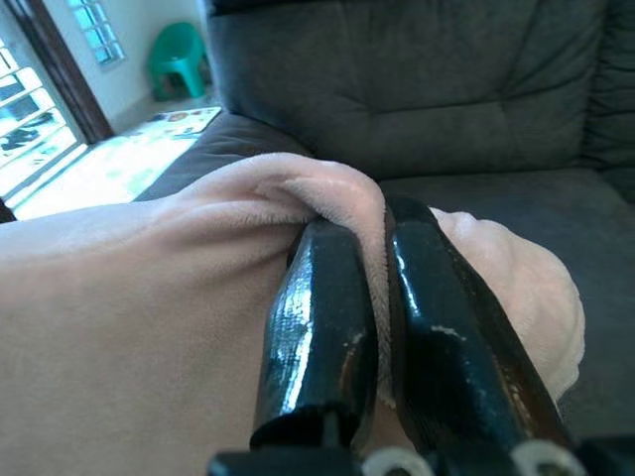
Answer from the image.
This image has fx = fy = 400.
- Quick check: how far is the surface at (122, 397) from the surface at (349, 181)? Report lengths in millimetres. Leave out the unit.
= 76
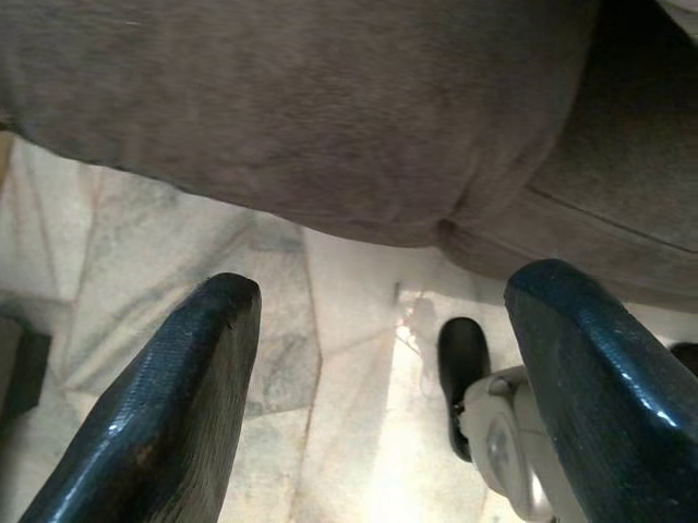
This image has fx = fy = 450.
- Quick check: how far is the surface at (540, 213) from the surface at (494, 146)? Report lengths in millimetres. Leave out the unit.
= 93
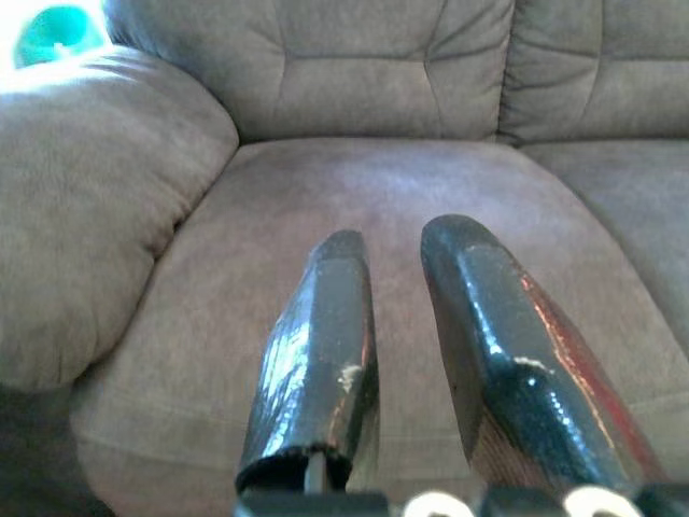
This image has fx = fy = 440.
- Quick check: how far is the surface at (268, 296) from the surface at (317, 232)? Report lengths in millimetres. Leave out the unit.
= 90
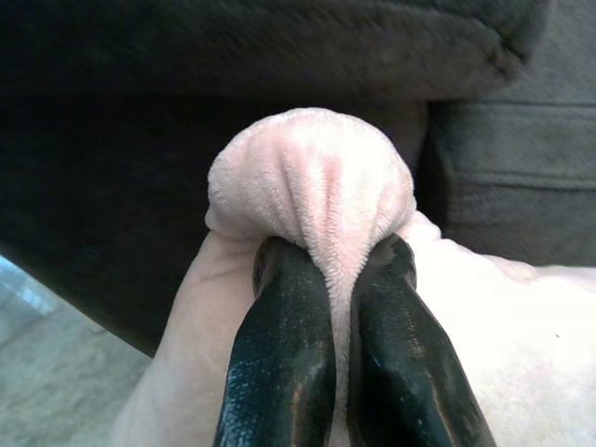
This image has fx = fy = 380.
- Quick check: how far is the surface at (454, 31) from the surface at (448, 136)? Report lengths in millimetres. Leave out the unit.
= 93
